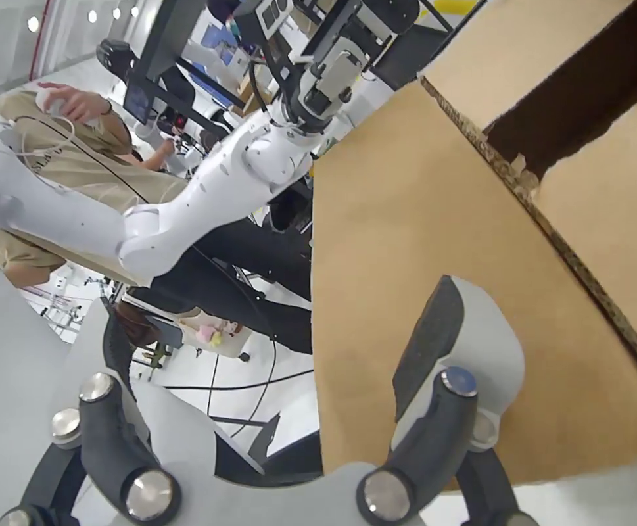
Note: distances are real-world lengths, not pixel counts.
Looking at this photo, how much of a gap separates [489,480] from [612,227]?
102 millimetres

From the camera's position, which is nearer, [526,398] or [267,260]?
[526,398]

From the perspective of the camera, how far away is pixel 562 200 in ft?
0.453

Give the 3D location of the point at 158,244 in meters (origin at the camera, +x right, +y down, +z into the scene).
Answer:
(-0.285, -0.027, 0.537)

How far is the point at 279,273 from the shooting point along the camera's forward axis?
101.2cm

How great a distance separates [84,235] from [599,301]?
612 mm

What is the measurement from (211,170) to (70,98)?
23.52 inches

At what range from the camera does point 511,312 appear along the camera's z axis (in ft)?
0.465

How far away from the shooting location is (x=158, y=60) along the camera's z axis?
67.1cm

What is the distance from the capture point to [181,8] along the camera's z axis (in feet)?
2.062

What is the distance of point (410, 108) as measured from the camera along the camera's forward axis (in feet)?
0.893

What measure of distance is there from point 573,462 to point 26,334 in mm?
440

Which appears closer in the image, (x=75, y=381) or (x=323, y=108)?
(x=75, y=381)

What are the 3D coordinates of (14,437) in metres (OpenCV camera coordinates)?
(-0.301, 0.175, 0.272)

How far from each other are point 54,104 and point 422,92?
90.7 centimetres

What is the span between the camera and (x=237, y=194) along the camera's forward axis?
1.657 feet

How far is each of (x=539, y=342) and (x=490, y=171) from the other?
0.325 ft

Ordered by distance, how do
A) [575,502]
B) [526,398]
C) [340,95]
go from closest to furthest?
[526,398] < [575,502] < [340,95]

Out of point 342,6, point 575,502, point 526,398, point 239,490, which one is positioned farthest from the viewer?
point 342,6

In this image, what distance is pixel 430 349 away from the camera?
0.091m

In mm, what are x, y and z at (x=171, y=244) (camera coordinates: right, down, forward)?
(-265, -27, 546)

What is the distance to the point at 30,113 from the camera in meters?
0.671

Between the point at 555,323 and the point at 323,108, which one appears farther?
the point at 323,108
